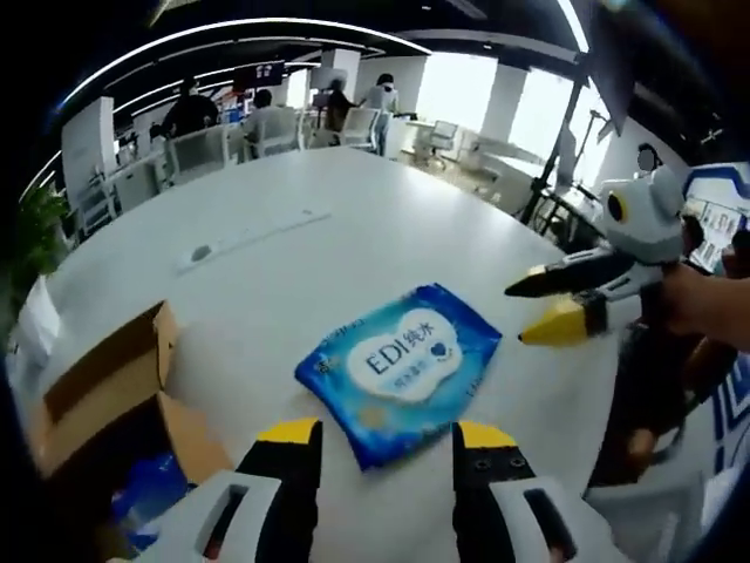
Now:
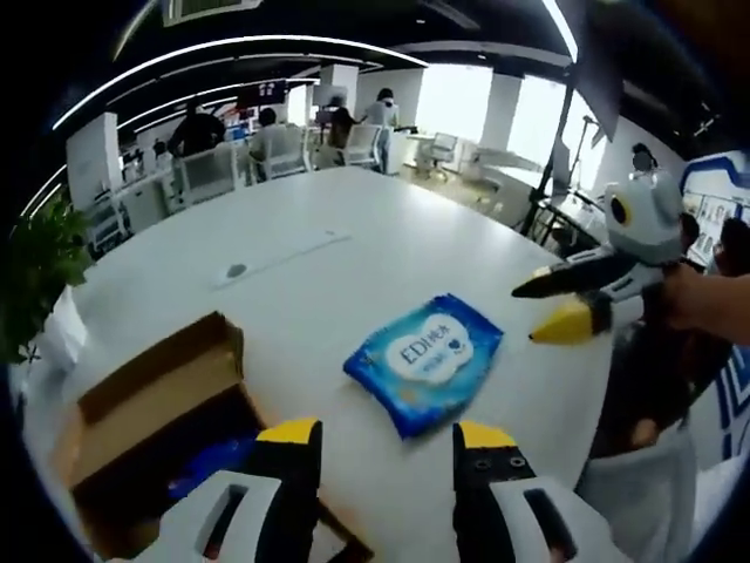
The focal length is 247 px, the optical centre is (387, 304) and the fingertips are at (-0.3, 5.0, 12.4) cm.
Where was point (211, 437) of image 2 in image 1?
[137, 452]
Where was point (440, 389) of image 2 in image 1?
[415, 409]
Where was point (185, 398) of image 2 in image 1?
[117, 404]
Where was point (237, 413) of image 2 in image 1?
[155, 428]
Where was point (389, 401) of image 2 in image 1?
[347, 424]
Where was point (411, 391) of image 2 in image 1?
[378, 410]
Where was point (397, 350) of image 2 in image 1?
[362, 355]
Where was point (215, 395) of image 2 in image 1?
[136, 406]
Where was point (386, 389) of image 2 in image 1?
[343, 408]
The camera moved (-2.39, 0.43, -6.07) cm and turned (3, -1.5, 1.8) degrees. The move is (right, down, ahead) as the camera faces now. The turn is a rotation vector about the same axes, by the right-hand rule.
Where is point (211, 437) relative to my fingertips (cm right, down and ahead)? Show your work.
In image 1: (137, 452)
Lens distortion: too large to triangulate
Estimated depth ~ 15.0 cm
Right of the camera ~ -15.2 cm
Down from the camera ~ 11.5 cm
From the fingertips = (right, down, depth) - fingertips = (-15.2, 11.5, 15.0) - (-0.3, 5.0, 12.4) = (-14.9, 6.5, 2.6) cm
Between the fingers? no
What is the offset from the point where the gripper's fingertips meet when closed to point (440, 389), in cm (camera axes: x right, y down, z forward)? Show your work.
In image 1: (415, 409)
Lens distortion: small
With the camera's turn undone = (415, 409) rotated by (-3, 1.5, -1.8) degrees = (426, 424)
Disparity in y = 424 - 389 = 35 px
Pixels from centre = 424 - 304 = 120 px
Depth = (focal length * move down - pixels from centre * move ahead) / disparity = (247 * 0.43 - 120 * (-6.07)) / 35 = (106.21 - (-728.4)) / 35 = 834.61 / 35 = 23.8 cm
Right of the camera ~ 5.4 cm
Down from the camera ~ 8.7 cm
From the fingertips = (right, down, depth) - fingertips = (5.4, 8.7, 23.8) - (-0.3, 5.0, 12.4) = (5.7, 3.7, 11.4) cm
Between the fingers? no
